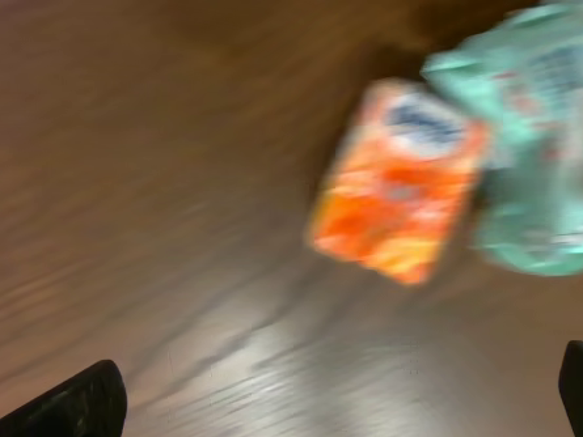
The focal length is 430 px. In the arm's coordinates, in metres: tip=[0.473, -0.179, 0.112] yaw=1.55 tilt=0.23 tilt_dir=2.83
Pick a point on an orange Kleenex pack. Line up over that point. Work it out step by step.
Orange Kleenex pack: at (401, 178)
Spot straight below the gripper: (316, 255)
Offset right in the picture ≈ 0.035 m
Offset up in the picture ≈ 0.040 m
Picture right, in the arm's axes = (cos(yaw), sin(yaw)) = (cos(1.55), sin(1.55)) = (0.021, 1.000)
Picture up, in the arm's axes = (-sin(yaw), cos(yaw)) = (-1.000, 0.021)
Move = offset right · picture right + offset up · picture up = 0.035 · (0.021, 1.000) + 0.040 · (-1.000, 0.021) = (-0.039, 0.036) m
Target = tip + move = (0.473, -0.179) + (-0.039, 0.036) = (0.434, -0.143) m
Length of the move = √((-0.039)² + 0.036²) = 0.053 m
Lined up before the move (within 0.02 m)? 0.053 ≥ 0.02, so no
